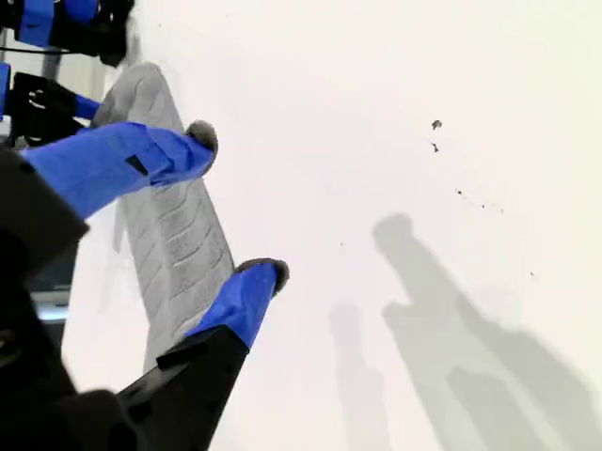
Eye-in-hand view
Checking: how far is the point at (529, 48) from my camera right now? 4.6 inches
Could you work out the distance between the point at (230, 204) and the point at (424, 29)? 6.1 inches
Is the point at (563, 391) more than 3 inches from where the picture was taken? Yes
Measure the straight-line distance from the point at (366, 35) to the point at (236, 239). 5.4 inches
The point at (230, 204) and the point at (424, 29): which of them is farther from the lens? The point at (230, 204)
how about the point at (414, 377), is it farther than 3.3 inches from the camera Yes
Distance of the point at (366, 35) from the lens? 6.7 inches
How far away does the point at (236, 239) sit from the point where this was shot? 10.0 inches
